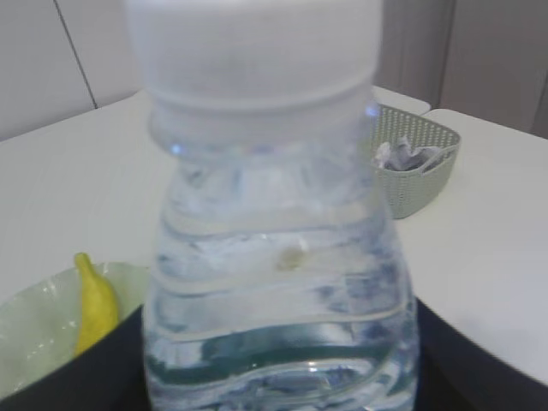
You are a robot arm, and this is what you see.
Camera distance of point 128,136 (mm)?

889 millimetres

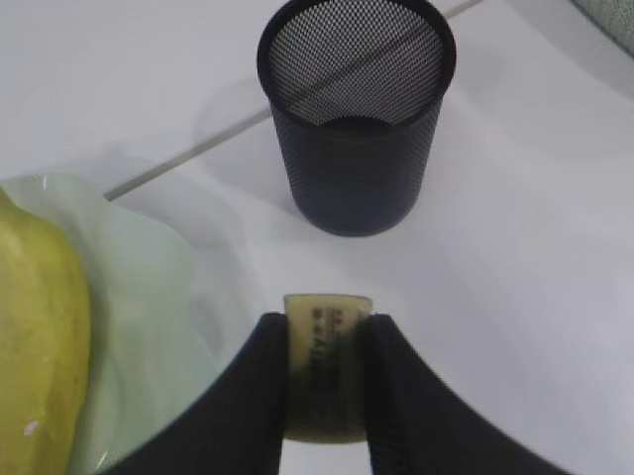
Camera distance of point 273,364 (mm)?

92 millimetres

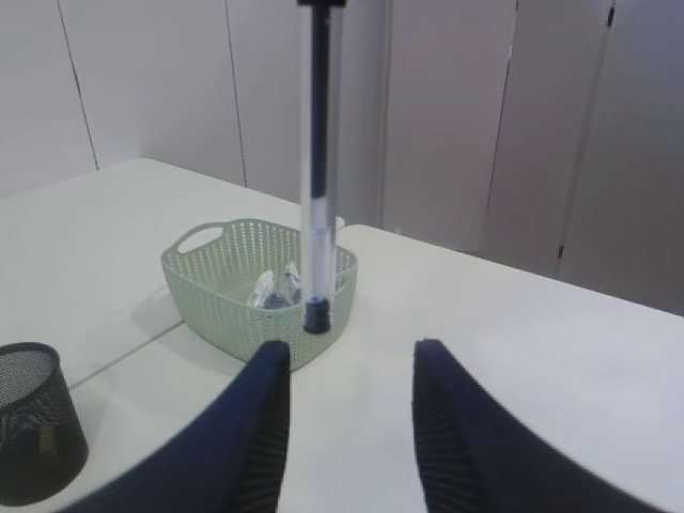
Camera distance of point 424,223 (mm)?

2120 millimetres

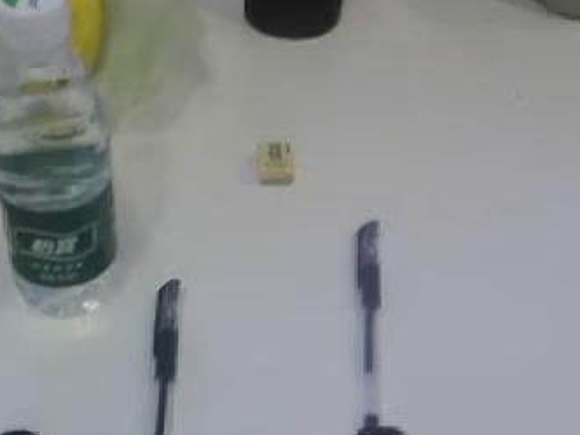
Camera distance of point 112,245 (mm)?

458 millimetres

